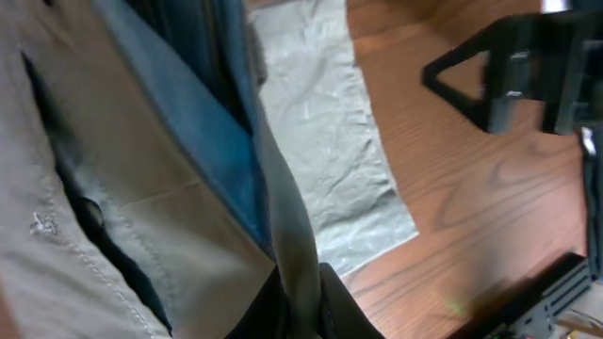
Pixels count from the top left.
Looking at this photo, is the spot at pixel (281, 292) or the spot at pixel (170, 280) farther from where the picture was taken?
The spot at pixel (170, 280)
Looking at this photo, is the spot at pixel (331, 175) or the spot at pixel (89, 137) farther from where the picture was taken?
The spot at pixel (331, 175)
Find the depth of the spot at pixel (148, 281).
About 10.1 inches
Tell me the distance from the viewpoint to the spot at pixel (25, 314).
About 9.2 inches
